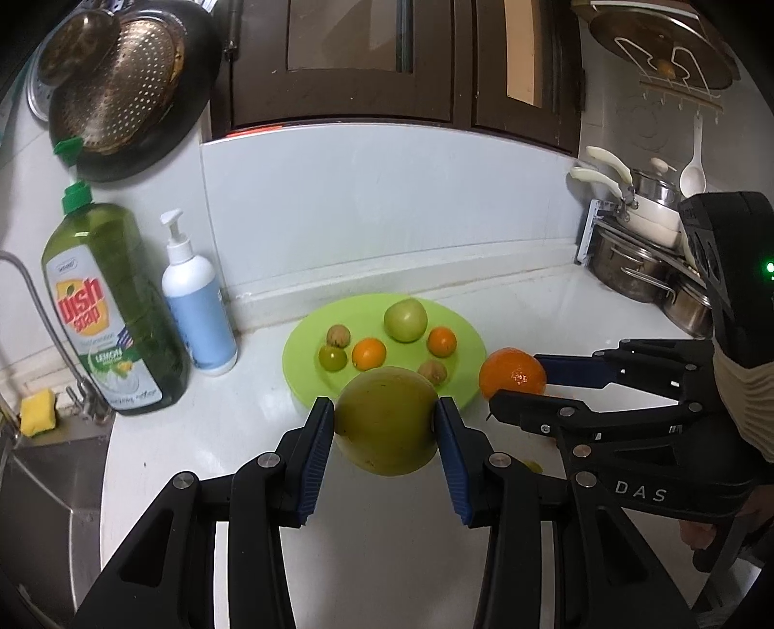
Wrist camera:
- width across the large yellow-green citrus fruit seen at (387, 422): 1.5in
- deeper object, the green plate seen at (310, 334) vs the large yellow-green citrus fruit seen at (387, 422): the green plate
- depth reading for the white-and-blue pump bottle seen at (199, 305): 9.7in
